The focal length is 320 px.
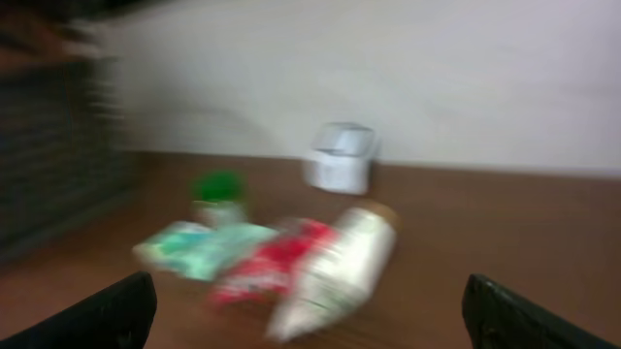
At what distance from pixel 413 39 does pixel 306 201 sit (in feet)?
1.09

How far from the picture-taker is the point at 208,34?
27.73 inches

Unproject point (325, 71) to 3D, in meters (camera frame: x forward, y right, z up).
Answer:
(0.626, 0.036, 0.203)

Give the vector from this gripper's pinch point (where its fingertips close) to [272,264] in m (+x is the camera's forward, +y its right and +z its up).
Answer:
(0.227, -0.036, -0.058)

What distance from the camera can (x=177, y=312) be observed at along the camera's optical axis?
0.34 meters

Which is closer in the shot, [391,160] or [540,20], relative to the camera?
[540,20]

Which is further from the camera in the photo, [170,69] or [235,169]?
[170,69]

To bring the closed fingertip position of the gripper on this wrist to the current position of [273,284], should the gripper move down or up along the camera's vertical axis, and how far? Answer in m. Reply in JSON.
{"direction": "down", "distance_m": 0.074}

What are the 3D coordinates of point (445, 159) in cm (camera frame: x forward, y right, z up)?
(59.9, 26.4, 2.6)

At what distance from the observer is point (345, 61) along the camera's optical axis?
23.61 inches

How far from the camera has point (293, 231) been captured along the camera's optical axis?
0.38 metres

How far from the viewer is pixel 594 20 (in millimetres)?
429

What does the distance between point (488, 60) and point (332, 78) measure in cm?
27.2

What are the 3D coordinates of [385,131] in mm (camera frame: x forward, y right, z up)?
(626, 155, 83)

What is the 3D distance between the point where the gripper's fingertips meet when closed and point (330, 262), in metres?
0.24

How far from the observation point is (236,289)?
326 millimetres

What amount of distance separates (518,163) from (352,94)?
32.3 centimetres

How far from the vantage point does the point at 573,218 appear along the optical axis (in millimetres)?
400

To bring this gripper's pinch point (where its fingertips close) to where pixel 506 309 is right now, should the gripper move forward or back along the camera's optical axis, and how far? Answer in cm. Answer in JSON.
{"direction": "back", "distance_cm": 2.0}

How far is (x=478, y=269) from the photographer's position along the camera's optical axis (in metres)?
0.34

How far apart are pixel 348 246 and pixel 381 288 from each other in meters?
0.06

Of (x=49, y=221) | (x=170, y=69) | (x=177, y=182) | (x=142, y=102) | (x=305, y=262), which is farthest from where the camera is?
(x=142, y=102)

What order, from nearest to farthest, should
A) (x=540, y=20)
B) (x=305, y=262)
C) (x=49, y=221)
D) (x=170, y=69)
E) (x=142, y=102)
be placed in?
1. (x=305, y=262)
2. (x=540, y=20)
3. (x=49, y=221)
4. (x=170, y=69)
5. (x=142, y=102)

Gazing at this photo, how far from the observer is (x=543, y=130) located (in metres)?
0.51

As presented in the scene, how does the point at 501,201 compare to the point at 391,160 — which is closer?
the point at 501,201

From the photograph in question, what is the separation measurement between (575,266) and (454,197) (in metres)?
0.17

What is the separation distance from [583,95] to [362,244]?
42.1 centimetres
